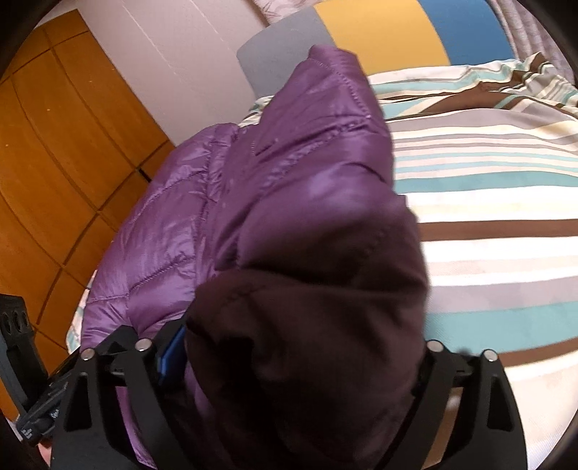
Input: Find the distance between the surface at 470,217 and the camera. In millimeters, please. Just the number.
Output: 125
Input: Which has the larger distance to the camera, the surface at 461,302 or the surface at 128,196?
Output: surface at 128,196
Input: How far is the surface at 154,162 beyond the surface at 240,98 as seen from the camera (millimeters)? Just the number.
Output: 230
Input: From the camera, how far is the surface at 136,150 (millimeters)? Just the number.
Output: 1160
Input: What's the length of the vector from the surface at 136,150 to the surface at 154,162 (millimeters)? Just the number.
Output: 175
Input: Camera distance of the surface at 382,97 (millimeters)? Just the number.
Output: 527
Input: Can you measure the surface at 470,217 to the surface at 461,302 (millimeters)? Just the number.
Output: 70
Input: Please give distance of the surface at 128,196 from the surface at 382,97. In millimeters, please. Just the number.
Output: 1446
